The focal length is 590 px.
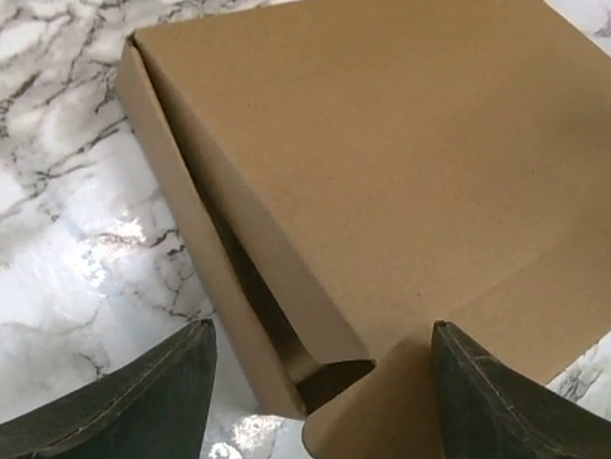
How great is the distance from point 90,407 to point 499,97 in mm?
181

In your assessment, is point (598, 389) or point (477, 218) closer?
point (477, 218)

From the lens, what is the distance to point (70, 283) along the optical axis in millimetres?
197

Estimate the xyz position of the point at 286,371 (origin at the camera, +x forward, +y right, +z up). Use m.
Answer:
(0.175, -0.006, -0.043)

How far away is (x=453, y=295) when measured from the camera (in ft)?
0.521

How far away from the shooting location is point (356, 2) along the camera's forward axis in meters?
0.230

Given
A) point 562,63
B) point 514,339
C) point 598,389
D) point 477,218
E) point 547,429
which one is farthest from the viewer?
point 598,389

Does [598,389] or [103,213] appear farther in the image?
[598,389]

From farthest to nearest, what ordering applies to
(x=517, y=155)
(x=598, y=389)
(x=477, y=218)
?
1. (x=598, y=389)
2. (x=517, y=155)
3. (x=477, y=218)

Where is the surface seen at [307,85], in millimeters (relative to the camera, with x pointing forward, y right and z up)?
(195, 1, 47)

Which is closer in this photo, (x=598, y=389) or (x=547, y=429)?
(x=547, y=429)

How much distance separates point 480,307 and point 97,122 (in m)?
0.146

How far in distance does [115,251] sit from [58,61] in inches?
2.73

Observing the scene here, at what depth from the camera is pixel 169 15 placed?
0.235 meters

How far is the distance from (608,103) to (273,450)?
18.9 centimetres

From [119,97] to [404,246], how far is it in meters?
0.118

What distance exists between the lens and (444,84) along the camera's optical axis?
21.2 centimetres

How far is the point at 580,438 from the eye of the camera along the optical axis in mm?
73

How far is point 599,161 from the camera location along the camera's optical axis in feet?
0.675

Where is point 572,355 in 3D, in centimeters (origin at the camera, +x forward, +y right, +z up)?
(15.4, 7.4, -3.5)

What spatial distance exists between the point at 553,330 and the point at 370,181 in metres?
0.068

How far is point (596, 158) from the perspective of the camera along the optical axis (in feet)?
0.676

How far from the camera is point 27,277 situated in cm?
19.1
